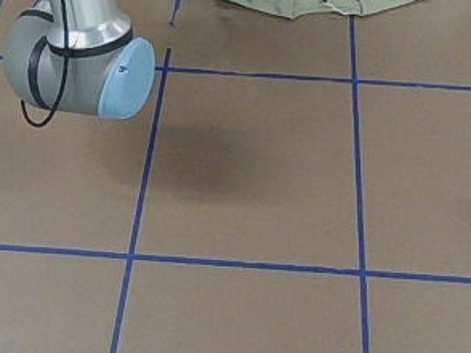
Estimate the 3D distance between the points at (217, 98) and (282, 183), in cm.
22.9
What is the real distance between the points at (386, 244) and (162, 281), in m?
0.392
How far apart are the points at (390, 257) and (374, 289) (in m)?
0.065
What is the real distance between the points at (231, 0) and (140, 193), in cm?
50.4
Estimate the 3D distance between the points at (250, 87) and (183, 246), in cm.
36.1
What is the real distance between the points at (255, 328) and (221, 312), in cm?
6.0
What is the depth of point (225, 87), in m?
1.224
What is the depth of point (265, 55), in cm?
127.3
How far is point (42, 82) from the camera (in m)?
0.817
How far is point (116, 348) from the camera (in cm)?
93.6
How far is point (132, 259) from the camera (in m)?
1.019
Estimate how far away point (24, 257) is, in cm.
101.6
